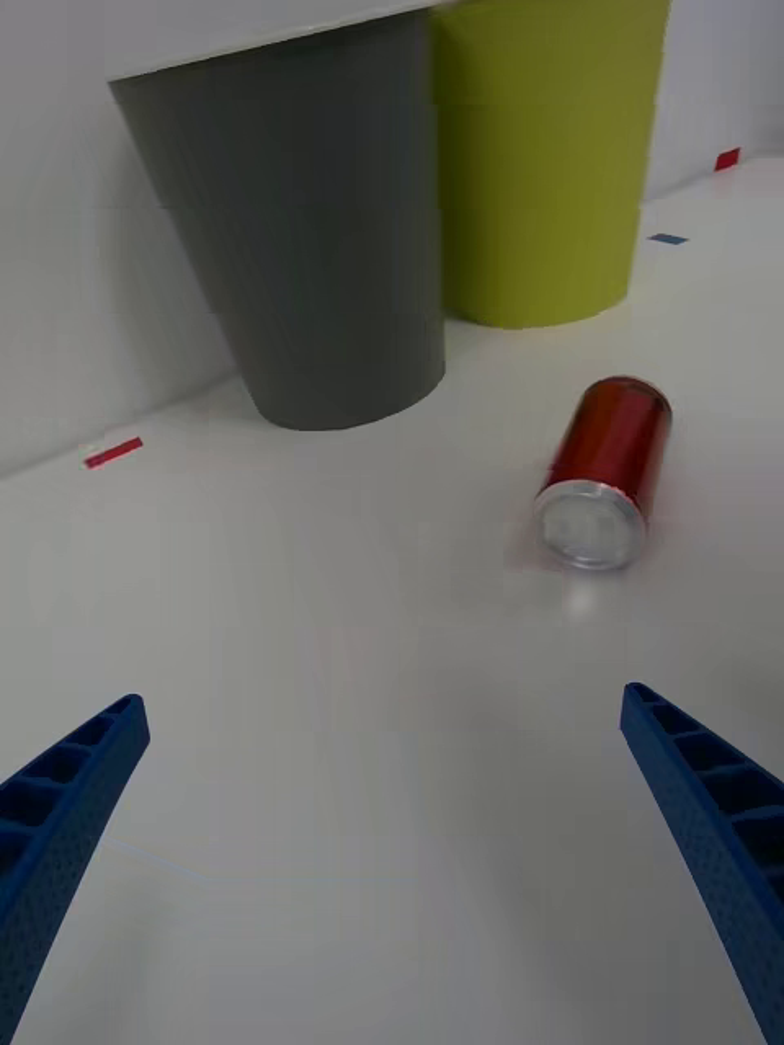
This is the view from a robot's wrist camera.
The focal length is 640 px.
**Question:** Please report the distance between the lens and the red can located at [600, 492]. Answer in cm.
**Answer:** 28.1 cm

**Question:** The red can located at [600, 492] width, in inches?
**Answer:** 1.8 in

